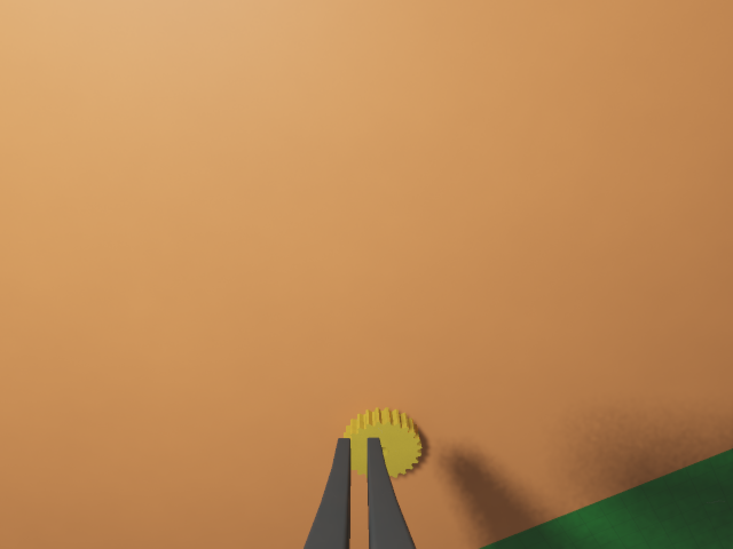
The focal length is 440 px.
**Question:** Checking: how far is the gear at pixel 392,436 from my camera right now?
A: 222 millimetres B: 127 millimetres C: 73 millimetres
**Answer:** A: 222 millimetres

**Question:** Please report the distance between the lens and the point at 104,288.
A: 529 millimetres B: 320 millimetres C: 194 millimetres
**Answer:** C: 194 millimetres

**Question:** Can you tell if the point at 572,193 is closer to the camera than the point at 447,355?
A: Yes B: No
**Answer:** A: Yes

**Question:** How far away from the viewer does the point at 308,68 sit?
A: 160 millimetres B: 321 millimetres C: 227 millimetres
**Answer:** A: 160 millimetres

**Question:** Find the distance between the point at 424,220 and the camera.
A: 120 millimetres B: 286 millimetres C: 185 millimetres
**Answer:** C: 185 millimetres

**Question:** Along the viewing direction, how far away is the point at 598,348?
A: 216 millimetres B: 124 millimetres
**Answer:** A: 216 millimetres

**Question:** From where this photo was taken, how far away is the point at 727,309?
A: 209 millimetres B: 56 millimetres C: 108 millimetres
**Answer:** A: 209 millimetres

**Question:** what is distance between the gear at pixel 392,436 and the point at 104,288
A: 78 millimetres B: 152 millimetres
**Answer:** B: 152 millimetres

